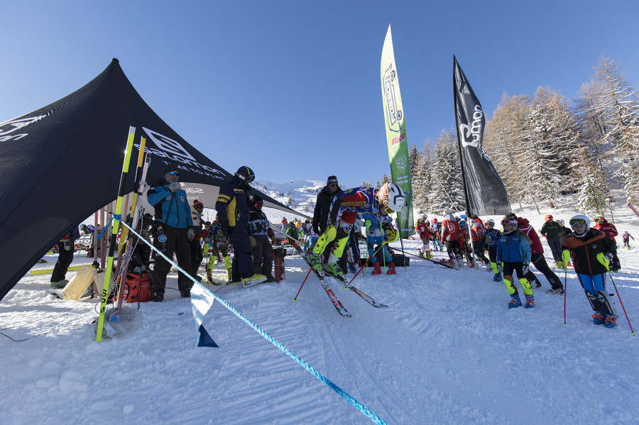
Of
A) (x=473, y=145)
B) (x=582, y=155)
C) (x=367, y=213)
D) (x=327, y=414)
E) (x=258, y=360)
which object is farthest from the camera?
(x=582, y=155)

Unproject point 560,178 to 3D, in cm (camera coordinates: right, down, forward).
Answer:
(2580, -365, 2834)

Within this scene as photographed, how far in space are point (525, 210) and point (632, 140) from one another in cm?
1025

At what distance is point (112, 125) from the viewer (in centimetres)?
517

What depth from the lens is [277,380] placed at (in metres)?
2.42

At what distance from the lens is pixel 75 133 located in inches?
162

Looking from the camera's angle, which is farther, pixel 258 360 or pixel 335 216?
pixel 335 216

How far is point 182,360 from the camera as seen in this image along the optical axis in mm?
2512

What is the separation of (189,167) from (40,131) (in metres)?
3.14

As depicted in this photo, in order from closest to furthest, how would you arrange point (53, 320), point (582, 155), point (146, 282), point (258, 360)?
point (258, 360)
point (53, 320)
point (146, 282)
point (582, 155)

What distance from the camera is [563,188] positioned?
28.3 meters

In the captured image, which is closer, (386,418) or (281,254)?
(386,418)

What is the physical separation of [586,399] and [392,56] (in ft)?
40.1

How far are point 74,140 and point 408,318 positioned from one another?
5916 mm

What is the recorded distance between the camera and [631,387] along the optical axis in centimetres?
255

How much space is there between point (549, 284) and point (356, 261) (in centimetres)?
498

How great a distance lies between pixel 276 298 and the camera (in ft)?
14.8

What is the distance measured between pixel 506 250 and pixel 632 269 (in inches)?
284

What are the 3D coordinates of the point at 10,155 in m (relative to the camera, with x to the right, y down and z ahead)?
(-4.01, -0.75, 3.44)

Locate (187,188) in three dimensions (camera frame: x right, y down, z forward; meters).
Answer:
(-5.16, -0.94, 10.32)

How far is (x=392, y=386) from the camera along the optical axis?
104 inches

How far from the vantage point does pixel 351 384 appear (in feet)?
8.49

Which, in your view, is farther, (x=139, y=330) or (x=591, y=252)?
(x=591, y=252)
